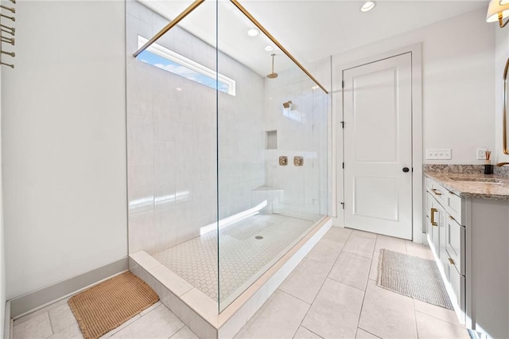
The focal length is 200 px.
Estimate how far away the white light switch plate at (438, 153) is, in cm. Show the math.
Edges: (425, 154), (451, 154)
Actual span ≈ 30.4 cm
Span in pixels = 451 - 425 = 26 px
Depth = focal length · actual span / span in pixels = 200 · 30.4 / 26 = 233.8 cm
